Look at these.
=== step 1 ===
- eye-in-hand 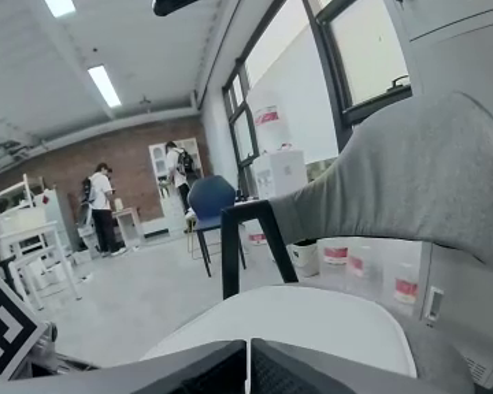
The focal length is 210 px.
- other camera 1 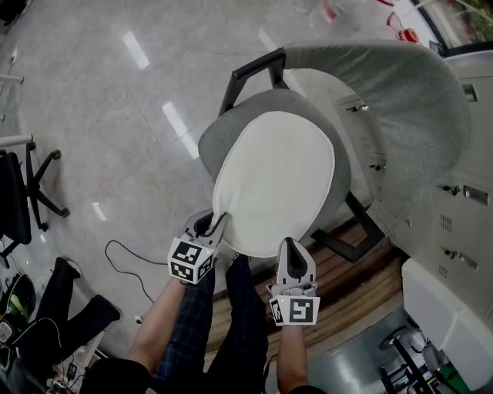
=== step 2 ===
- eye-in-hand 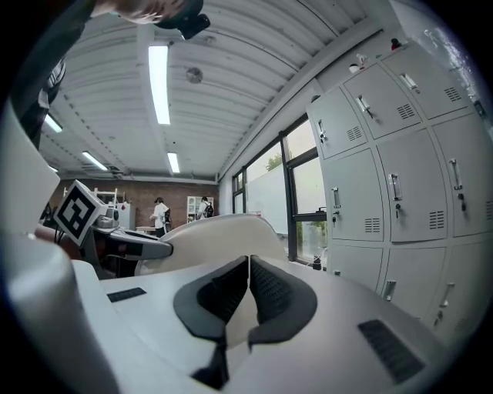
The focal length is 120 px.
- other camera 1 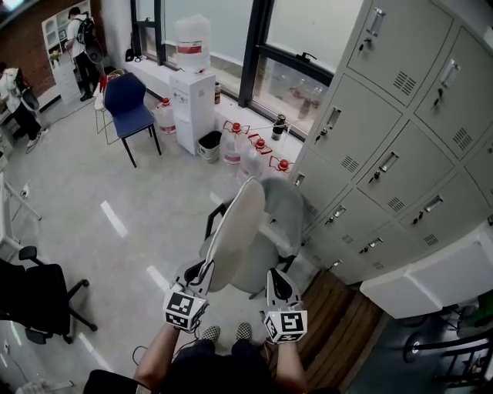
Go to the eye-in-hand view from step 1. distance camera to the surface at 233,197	7 feet
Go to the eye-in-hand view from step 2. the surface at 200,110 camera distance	6 feet
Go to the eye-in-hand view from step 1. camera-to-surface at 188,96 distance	16 feet
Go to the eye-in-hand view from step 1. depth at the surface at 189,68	12 feet
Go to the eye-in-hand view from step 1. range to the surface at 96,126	13 feet
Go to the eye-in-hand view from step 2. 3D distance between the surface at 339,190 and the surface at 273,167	7 feet
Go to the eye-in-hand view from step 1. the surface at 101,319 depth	4 feet
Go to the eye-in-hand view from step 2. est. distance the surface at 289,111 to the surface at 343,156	5 feet
